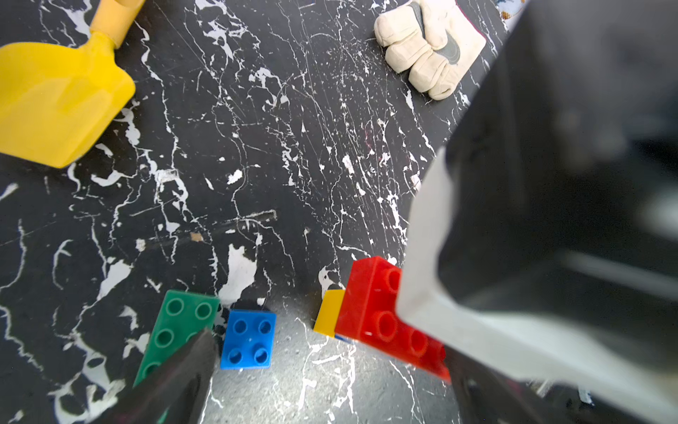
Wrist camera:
Q: In this image, how far are the gripper's fingertips from the shovel at (55,99) (centimeters)?
A: approx. 22.2 cm
Q: In this image, how far are the gripper's fingertips from the green brick at (176,323) (centimeters)?
A: approx. 10.4 cm
